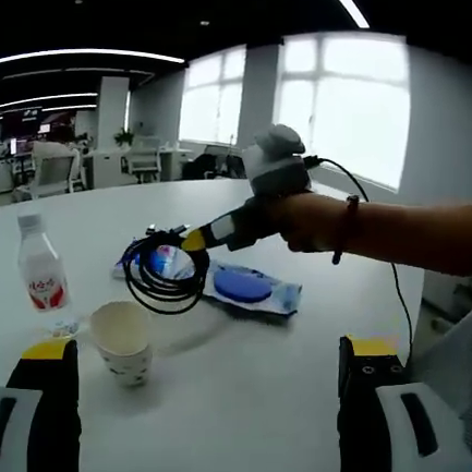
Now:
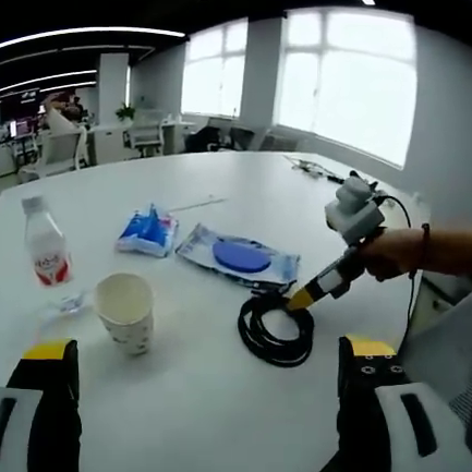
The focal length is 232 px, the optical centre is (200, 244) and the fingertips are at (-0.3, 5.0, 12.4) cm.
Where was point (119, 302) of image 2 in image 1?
[117, 333]
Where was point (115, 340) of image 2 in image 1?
[112, 371]
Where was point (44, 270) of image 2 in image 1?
[38, 293]
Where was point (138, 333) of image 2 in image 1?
[137, 364]
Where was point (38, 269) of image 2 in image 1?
[32, 292]
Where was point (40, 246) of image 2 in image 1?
[35, 268]
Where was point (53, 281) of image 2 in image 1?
[48, 306]
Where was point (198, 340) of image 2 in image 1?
[199, 371]
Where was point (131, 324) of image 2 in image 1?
[129, 355]
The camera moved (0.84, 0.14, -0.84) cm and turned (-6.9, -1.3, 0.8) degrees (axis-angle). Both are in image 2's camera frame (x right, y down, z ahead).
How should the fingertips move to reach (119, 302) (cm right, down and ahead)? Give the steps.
In image 1: (117, 333)
Lens distortion: too large to triangulate
Estimated depth ≈ 23.3 cm
Right of the camera ≈ -8.8 cm
Down from the camera ≈ 6.3 cm
From the fingertips = (right, down, depth) - fingertips = (-8.8, 6.3, 23.3) - (-0.3, 5.0, 12.4) = (-8.5, 1.3, 10.9) cm
Between the fingers? no
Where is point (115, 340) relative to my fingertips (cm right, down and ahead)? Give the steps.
In image 1: (112, 371)
Lens distortion: too large to triangulate
Estimated depth ≈ 23.0 cm
Right of the camera ≈ -9.6 cm
Down from the camera ≈ 10.8 cm
From the fingertips = (right, down, depth) - fingertips = (-9.6, 10.8, 23.0) - (-0.3, 5.0, 12.4) = (-9.3, 5.8, 10.6) cm
Between the fingers? no
